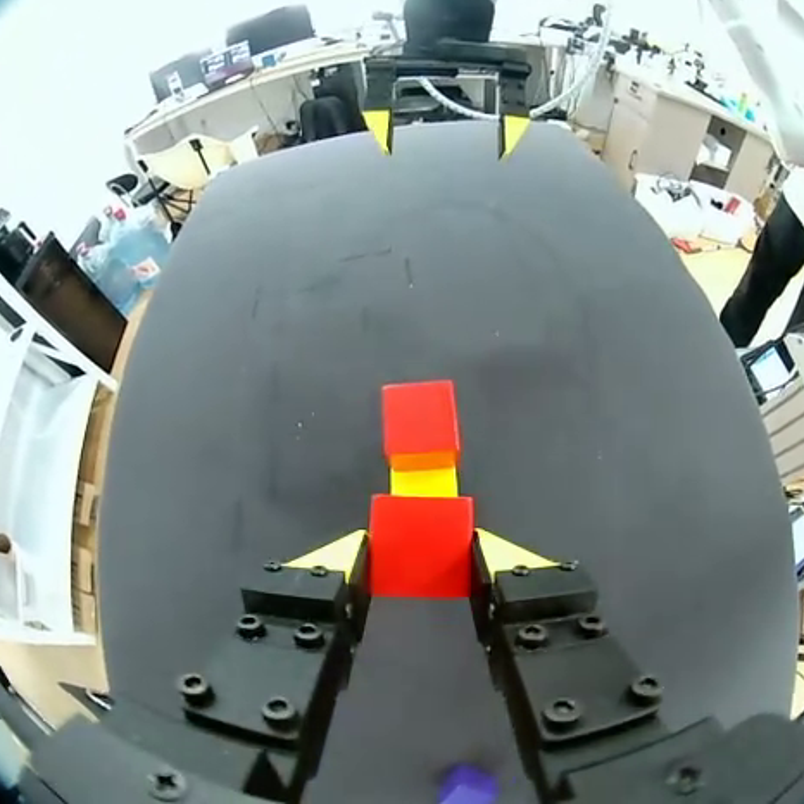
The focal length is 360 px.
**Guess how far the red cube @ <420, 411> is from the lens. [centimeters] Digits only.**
15.1

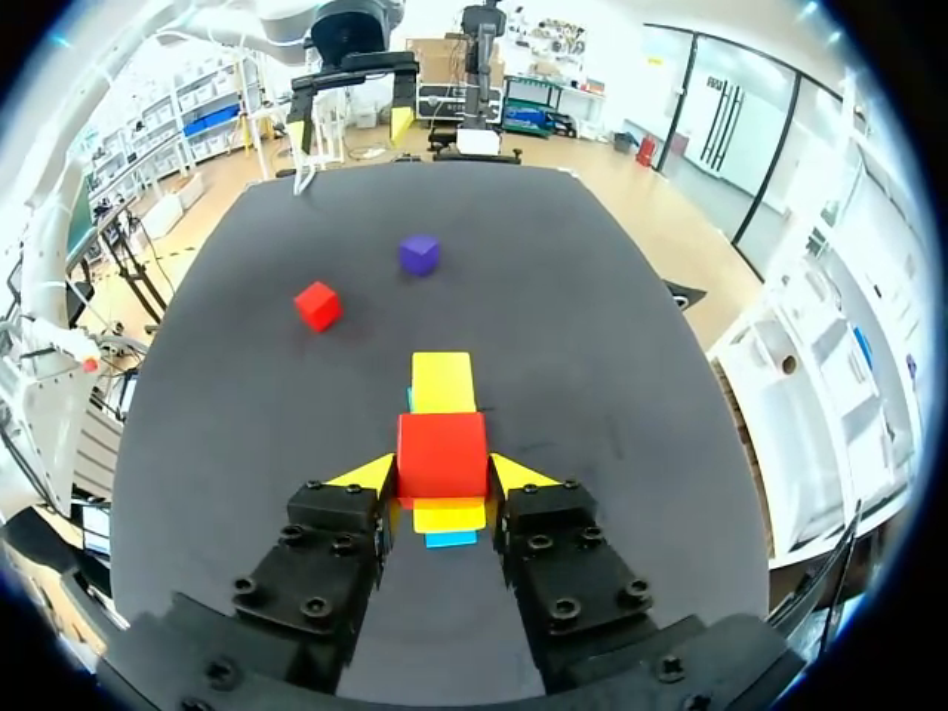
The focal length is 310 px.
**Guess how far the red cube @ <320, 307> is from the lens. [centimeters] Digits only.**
26.1

